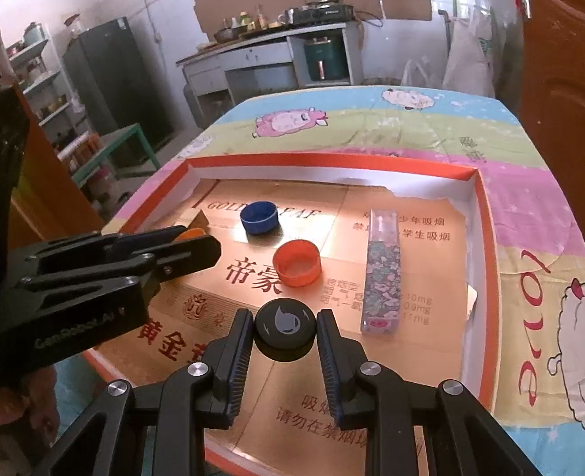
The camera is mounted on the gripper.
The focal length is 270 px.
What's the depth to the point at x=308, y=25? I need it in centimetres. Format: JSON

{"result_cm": 115.5}

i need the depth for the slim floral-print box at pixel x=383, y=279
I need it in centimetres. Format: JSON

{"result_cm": 14.0}

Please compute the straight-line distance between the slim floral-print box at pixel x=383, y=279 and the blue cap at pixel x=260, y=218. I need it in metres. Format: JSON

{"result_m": 0.119}

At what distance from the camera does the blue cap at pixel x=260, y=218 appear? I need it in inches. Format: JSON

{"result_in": 8.8}

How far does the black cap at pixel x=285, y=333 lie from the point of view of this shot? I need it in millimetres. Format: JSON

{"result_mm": 115}

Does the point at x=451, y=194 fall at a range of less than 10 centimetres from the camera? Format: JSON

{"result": false}

